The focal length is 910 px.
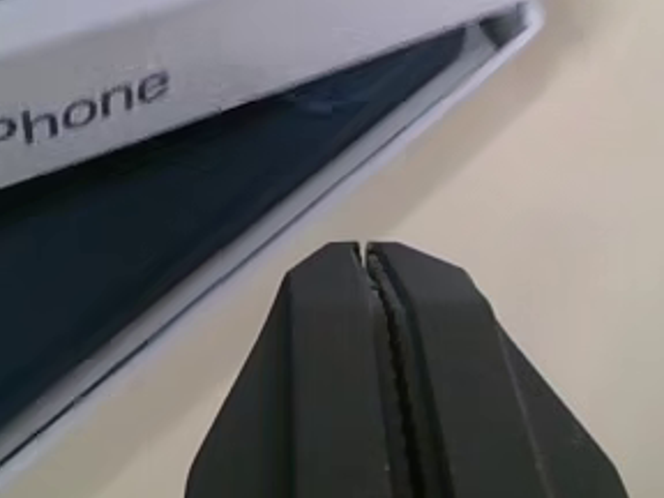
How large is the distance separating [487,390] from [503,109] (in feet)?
0.392

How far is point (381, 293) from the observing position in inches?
3.21

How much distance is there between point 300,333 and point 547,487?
22 mm

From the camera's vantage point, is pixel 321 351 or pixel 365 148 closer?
pixel 321 351

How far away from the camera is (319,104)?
0.520 ft

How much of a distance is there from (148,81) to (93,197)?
0.89 inches

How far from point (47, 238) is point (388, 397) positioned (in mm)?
80

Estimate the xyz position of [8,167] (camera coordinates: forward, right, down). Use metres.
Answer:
(0.126, -0.046, -0.012)

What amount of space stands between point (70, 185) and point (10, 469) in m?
0.043

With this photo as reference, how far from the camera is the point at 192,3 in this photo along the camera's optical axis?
0.118 m

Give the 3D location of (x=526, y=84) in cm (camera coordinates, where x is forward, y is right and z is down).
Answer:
(18.5, 3.9, -3.3)

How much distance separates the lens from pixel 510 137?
0.180 m

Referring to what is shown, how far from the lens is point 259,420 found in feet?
0.226

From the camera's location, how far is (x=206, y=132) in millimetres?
149

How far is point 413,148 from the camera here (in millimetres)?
170

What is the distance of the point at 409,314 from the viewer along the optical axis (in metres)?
0.077

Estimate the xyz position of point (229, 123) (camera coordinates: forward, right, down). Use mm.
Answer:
(151, -17, -21)

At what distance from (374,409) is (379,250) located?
2.3 cm

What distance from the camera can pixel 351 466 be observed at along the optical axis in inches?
2.48
